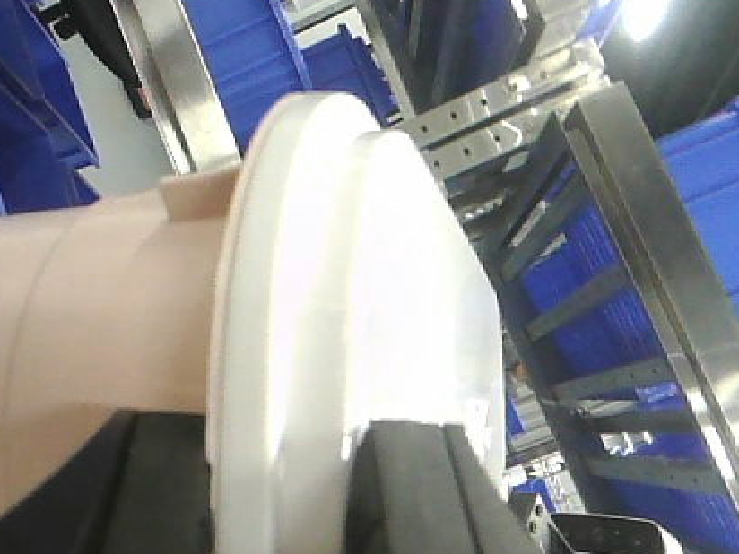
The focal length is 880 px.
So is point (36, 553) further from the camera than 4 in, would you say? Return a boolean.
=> False
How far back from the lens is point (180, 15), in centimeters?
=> It's roughly 126.7 cm from the lens.
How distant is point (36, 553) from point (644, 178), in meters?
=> approx 1.179 m
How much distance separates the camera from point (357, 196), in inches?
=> Somewhere near 4.8 in.
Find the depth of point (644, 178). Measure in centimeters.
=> It's 118.3 cm away.
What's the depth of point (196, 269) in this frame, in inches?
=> It's about 5.4 in away.
